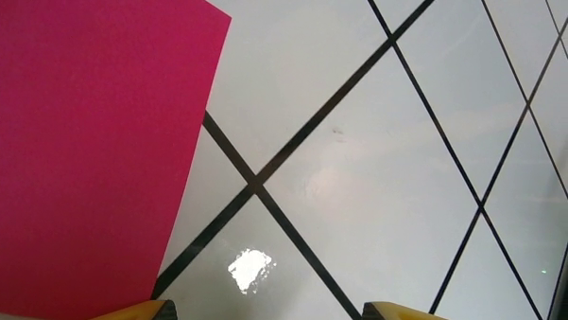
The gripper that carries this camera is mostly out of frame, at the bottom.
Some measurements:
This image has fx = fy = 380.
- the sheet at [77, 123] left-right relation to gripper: Left
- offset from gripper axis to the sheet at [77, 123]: 0.047 metres left / 0.045 metres up
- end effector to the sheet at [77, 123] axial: 0.018 metres
